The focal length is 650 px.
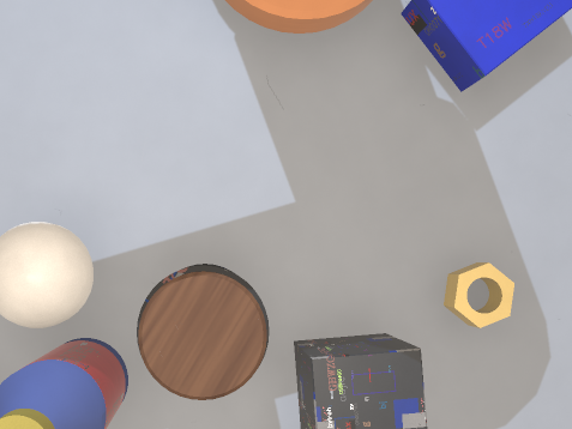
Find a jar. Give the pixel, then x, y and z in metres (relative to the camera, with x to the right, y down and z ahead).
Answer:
(203, 332), at (-0.042, 0.059, 0.321)

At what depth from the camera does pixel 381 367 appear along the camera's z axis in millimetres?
375

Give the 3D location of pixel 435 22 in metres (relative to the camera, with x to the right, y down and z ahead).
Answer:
(0.097, -0.125, 0.439)

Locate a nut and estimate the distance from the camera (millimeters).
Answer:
(495, 300), 453 millimeters

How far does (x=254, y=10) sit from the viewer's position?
433mm

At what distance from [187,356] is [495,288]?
0.234 metres

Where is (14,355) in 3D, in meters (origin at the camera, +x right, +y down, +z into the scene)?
(-0.183, 0.095, 0.424)

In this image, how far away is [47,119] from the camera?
0.437 m

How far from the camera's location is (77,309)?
0.394 metres

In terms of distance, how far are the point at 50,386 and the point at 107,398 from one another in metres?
0.045

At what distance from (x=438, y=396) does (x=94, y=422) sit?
247mm

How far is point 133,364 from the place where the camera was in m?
0.433

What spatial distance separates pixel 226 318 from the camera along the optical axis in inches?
12.72

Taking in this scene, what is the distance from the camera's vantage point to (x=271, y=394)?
443 millimetres

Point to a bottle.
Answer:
(53,411)

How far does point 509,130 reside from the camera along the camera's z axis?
0.475 metres
